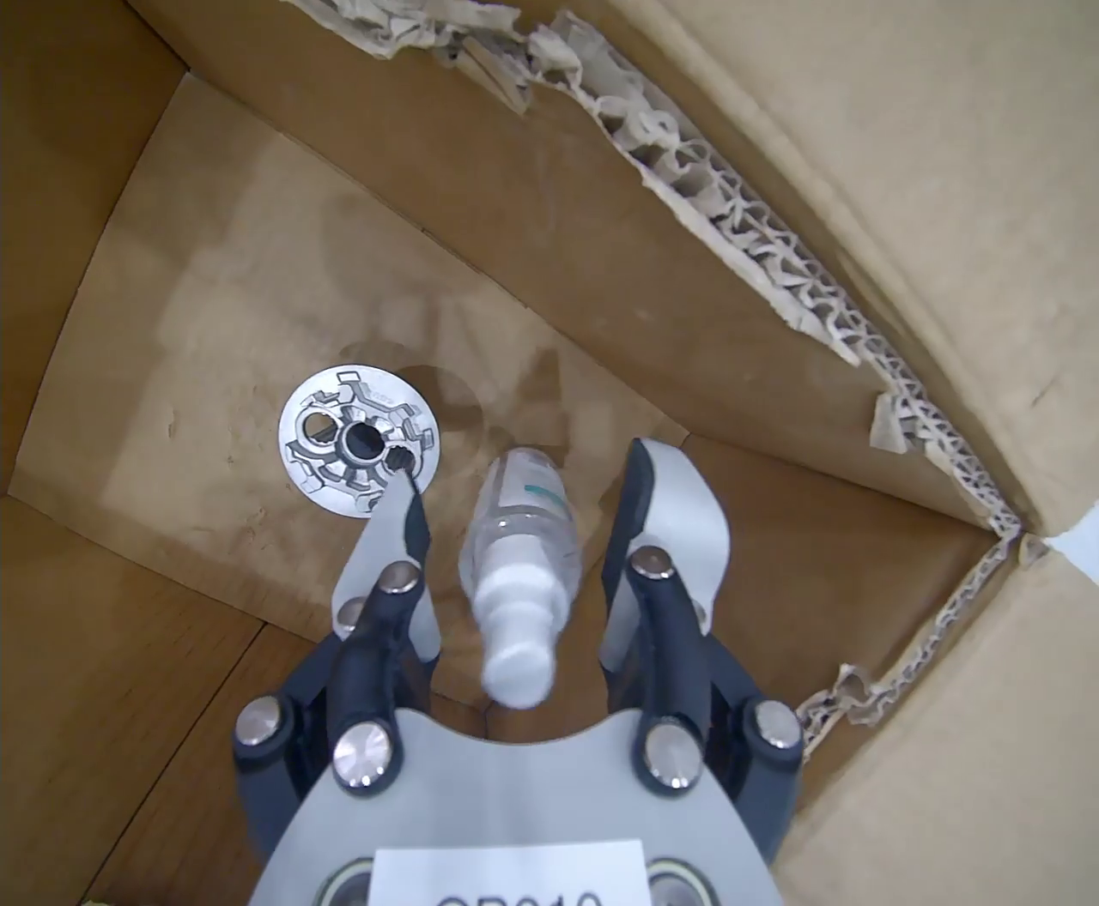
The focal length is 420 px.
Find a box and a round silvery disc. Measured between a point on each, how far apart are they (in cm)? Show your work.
Box: pixel (734, 234), depth ≈ 6.7 cm
Round silvery disc: pixel (353, 425), depth ≈ 19.7 cm
Gap across the image ≈ 12.3 cm
Depth gap = 19.7 - 6.7 = 13.0 cm
Distance = √(gap across the image² + depth gap²) = √(12.3² + 13.0²) = 17.9 cm
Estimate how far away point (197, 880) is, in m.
0.121
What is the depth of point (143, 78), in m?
0.140
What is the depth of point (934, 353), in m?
0.072
